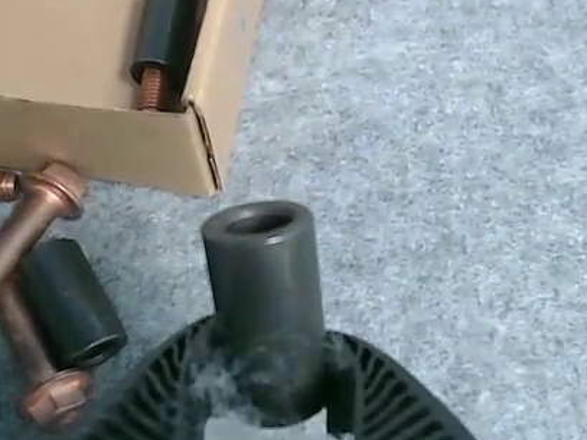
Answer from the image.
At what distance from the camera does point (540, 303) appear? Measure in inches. About 7.7 inches.
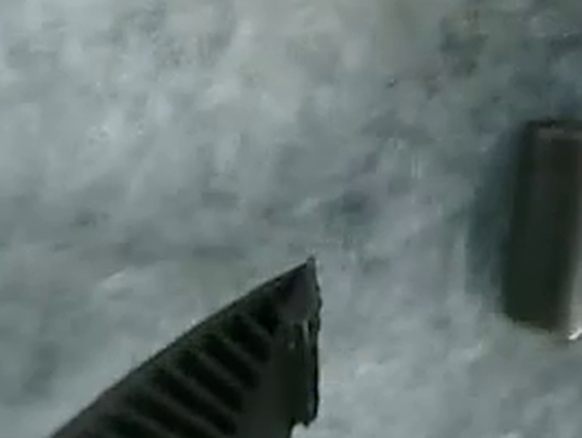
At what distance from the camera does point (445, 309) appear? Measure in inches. About 7.1 inches.
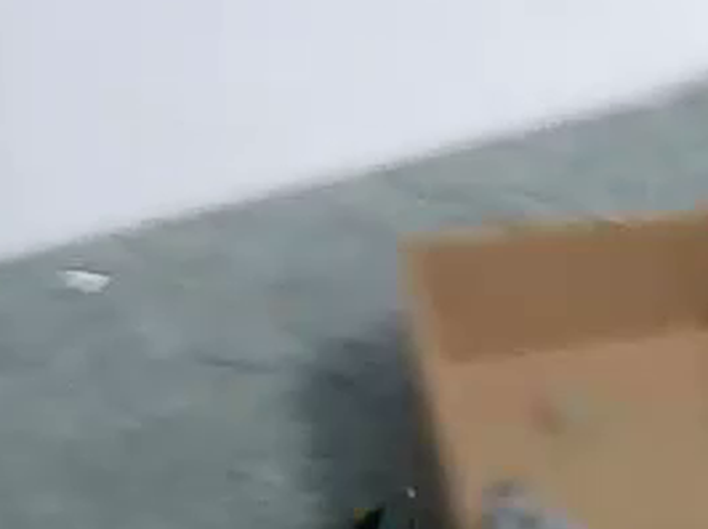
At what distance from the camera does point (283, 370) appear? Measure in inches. About 16.5 inches.
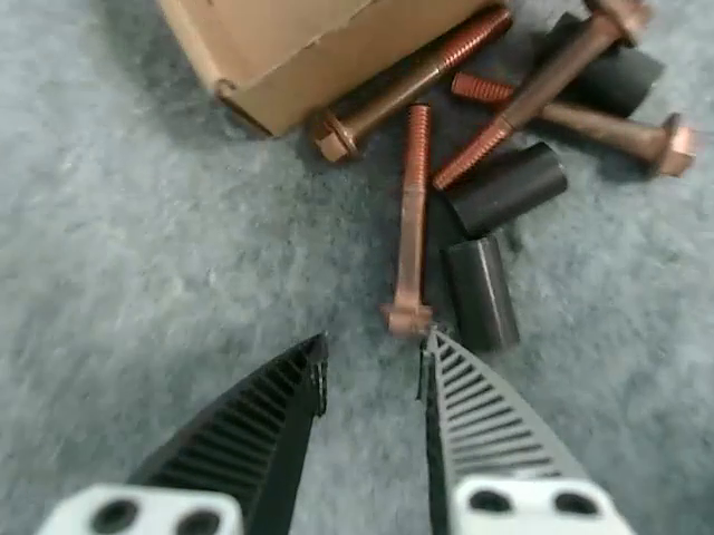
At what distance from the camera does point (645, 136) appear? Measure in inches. About 5.9 inches.
